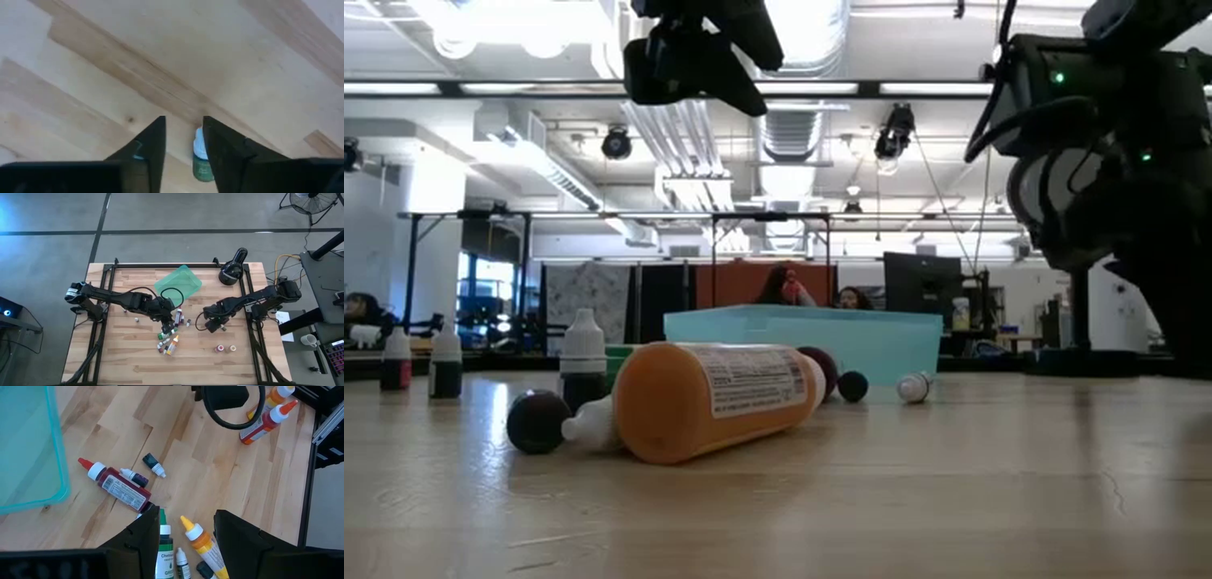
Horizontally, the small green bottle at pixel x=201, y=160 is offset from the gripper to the right.
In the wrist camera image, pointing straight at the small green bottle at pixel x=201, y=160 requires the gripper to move down.
